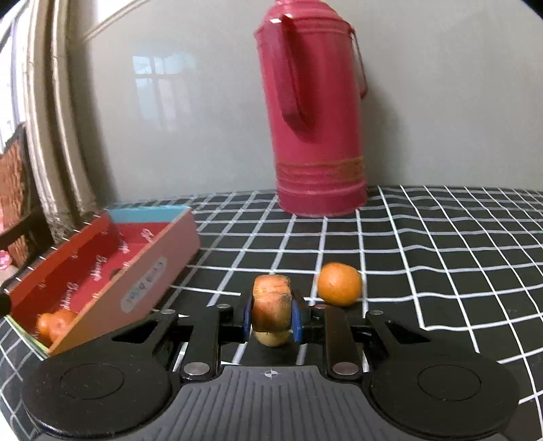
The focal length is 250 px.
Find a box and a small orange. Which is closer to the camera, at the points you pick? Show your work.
Box: at (80, 277), depth ≈ 28.4 cm
Small orange: at (340, 282), depth ≈ 18.9 cm
Compare the depths: 18.9 < 28.4
Closer to the camera: small orange
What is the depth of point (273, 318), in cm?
11.6
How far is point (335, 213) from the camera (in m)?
0.36
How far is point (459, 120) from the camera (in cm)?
35.2
